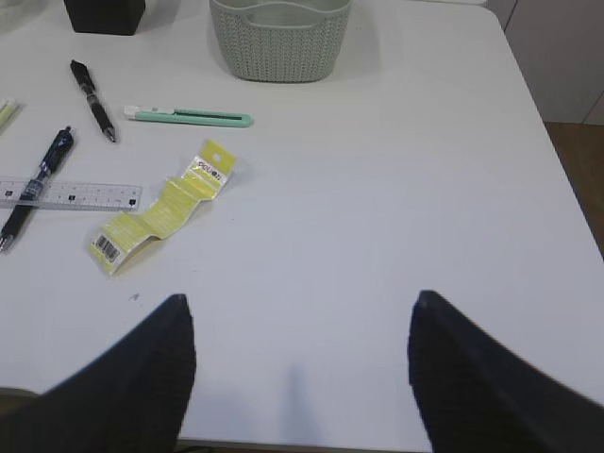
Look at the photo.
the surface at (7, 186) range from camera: 16.5 inches
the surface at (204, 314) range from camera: 14.1 inches
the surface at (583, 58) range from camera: 56.4 inches
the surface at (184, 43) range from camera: 22.6 inches
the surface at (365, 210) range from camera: 16.9 inches
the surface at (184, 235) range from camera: 15.8 inches
